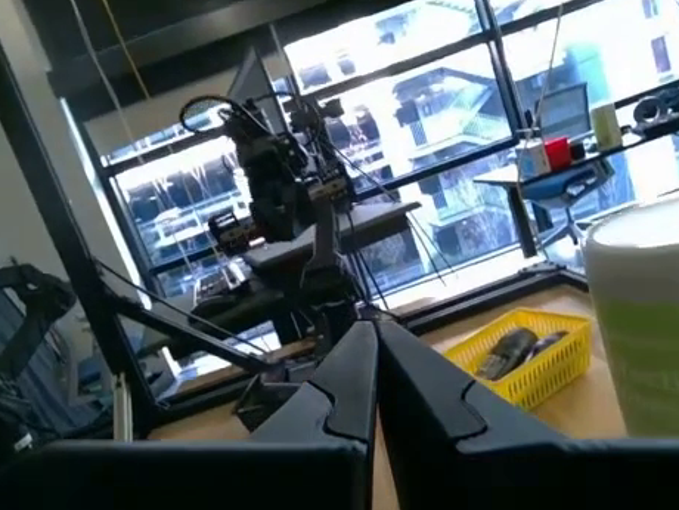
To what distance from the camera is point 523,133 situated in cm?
380.4

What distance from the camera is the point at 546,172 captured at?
2.436 m

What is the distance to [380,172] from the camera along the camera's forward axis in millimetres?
3850

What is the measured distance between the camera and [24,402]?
83.3cm

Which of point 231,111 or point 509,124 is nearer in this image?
point 231,111

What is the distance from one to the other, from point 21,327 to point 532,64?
3.894 metres

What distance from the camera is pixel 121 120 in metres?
3.648

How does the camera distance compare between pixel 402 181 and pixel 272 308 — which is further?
pixel 402 181

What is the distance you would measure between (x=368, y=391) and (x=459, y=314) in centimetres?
75.8

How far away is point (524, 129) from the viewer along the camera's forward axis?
3805mm

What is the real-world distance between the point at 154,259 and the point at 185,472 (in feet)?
13.281

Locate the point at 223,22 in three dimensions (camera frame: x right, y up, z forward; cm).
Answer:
(-88.4, 176.8, 359.9)

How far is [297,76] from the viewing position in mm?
3764

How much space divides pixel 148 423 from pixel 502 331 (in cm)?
58.6

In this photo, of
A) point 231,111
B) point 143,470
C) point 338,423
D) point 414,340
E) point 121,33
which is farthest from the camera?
point 121,33

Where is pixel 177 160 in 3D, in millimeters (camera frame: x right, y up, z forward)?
(-1266, 741, 3706)

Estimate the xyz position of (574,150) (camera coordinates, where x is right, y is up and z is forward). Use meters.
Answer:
(1.211, 0.540, 2.444)

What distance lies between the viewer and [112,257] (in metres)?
3.560

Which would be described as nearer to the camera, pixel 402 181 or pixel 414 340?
pixel 414 340

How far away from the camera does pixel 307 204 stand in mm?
596

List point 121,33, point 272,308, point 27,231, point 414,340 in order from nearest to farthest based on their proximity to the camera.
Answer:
point 414,340 → point 272,308 → point 27,231 → point 121,33

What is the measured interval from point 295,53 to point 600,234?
3.835 metres

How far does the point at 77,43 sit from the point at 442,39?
2794mm
